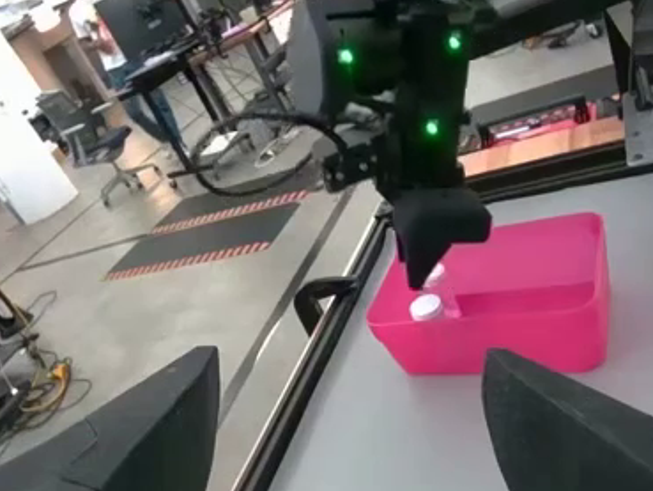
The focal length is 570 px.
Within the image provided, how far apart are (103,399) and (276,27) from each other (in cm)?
286.8

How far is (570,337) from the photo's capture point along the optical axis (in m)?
0.42

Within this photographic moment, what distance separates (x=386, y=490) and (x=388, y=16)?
1.091ft

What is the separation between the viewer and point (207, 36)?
12.678ft

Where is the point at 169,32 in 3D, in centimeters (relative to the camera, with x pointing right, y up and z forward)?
(-106.5, 142.6, 386.1)

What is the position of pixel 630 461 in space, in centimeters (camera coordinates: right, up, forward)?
(3.5, -2.5, 6.5)

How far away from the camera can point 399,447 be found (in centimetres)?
44.8

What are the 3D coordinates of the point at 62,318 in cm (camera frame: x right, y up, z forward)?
(-161.2, -44.3, 339.9)

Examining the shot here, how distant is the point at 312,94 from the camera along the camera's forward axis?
1.289 ft

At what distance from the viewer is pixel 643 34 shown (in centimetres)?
54.2

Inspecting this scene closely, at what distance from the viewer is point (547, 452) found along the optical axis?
83 millimetres

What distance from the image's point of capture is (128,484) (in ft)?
0.20

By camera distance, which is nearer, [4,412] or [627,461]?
[627,461]

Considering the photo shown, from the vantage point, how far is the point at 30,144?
4849 millimetres

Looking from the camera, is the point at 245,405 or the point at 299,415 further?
the point at 245,405

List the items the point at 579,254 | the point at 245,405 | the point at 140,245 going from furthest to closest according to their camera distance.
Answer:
the point at 140,245, the point at 245,405, the point at 579,254

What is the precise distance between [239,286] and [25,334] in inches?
55.02

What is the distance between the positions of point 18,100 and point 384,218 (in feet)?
16.38

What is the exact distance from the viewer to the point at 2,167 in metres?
4.74

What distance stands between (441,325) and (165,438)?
0.40 m

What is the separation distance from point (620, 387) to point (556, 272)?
0.13 metres

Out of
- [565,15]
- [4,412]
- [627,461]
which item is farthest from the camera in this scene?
[4,412]

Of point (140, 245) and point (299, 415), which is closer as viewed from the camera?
point (299, 415)
